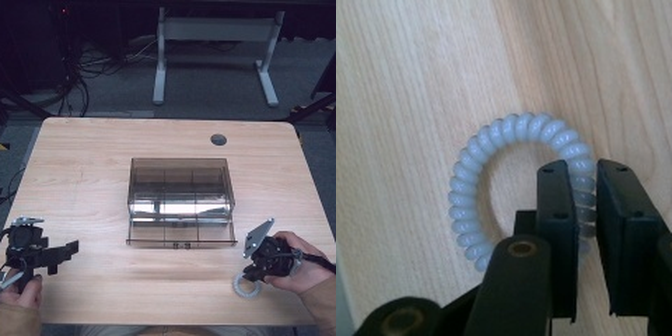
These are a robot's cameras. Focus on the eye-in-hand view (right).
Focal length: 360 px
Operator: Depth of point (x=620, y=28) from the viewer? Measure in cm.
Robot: The camera is 12.0 cm from point (x=620, y=28).
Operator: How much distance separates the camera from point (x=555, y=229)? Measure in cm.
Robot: I'd estimate 7.4 cm.
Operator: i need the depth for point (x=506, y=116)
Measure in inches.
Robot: Approximately 4.9 in.
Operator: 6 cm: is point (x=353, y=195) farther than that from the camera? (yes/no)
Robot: Yes
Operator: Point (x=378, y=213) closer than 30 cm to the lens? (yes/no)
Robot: Yes
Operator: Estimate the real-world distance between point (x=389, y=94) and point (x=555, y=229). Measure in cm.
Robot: The distance is about 9.2 cm.
